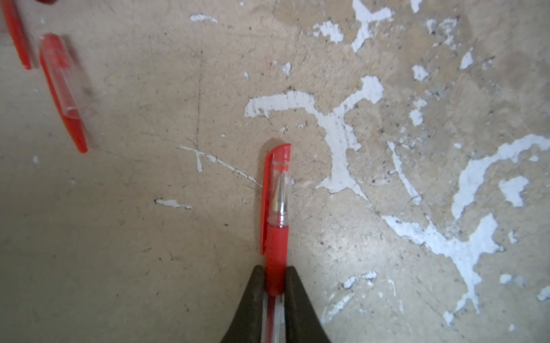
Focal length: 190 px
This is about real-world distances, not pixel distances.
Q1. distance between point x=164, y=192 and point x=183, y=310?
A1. around 2.2 inches

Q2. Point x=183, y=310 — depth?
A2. around 3.8 inches

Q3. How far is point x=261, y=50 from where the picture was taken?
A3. around 3.8 inches

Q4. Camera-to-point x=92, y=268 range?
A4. around 3.7 inches

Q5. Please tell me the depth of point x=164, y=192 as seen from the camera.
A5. around 3.7 inches

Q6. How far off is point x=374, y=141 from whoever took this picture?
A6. around 3.9 inches

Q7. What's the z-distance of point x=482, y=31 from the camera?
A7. around 4.0 inches

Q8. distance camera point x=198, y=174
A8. around 3.8 inches

